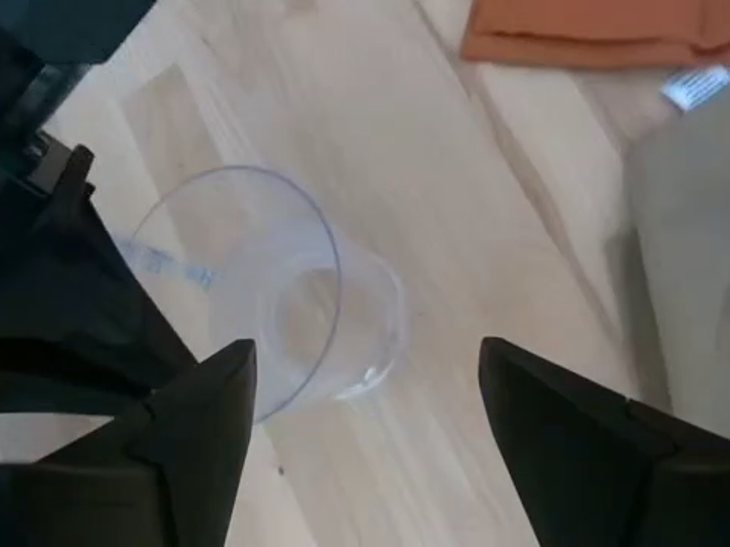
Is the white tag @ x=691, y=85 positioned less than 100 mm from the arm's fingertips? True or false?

False

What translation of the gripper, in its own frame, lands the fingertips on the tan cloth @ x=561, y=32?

108 mm right; 88 mm up; 176 mm forward

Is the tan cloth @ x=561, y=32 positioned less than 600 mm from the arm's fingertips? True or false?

True

